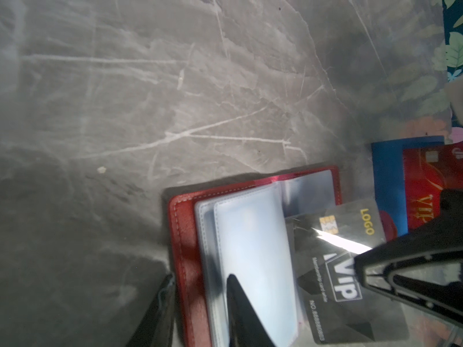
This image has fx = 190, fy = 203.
how far forward along the tool axis is the dark VIP credit card located at (x=335, y=270) relative to the finger tips 2.1 cm
Wrist camera view: which way, up or down, to aim the gripper at the red cover located at (x=184, y=234)? Up
camera to the blue tray located at (x=388, y=180) distance pls 21.1 cm
From the wrist camera view, is the blue tray located at (x=388, y=180) on the gripper's left side? No
You're trying to reach the dark VIP credit card located at (x=335, y=270). Move left or right? Right
Check whether the red cover located at (x=184, y=234) lies right of the TCP. No
